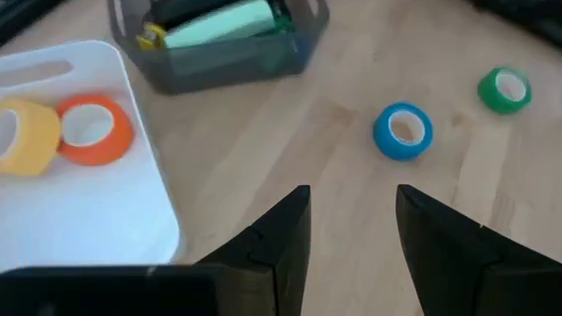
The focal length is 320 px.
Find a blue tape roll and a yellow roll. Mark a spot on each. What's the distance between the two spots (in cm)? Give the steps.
Blue tape roll: pixel (404, 130), depth ~ 36.0 cm
Yellow roll: pixel (25, 136), depth ~ 25.1 cm
Gap across the image ~ 32.4 cm
Depth gap = 36.0 - 25.1 = 10.9 cm
Straight-line distance = sqrt(gap across the image**2 + depth gap**2) = sqrt(32.4**2 + 10.9**2) = 34.2 cm
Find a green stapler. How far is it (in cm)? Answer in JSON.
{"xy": [221, 20], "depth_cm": 33.1}
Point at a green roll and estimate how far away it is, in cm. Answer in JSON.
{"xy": [504, 91], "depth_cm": 40.6}
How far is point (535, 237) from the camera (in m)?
0.356
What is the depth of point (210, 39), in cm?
32.7
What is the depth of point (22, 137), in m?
0.250
